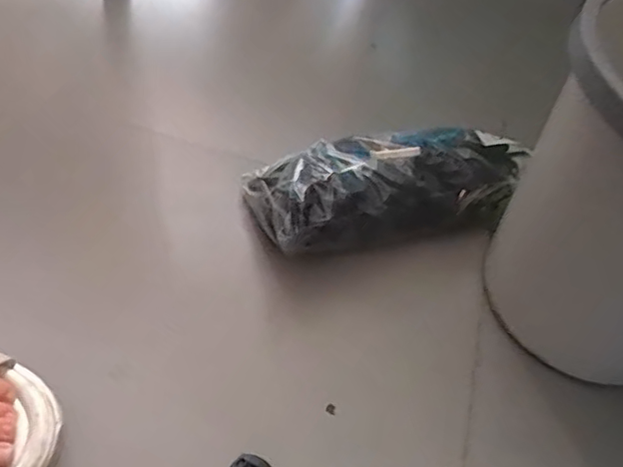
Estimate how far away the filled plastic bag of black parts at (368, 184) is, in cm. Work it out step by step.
Endpoints: (243, 199), (529, 155)
Actual span ≈ 24.7 cm
Span in pixels = sqrt((529 - 243)^2 + (199 - 155)^2) = 289 px
Focal length ≈ 610 px
Distance = focal length * actual span / span in pixels = 610 * 24.7 / 289 = 52.1 cm
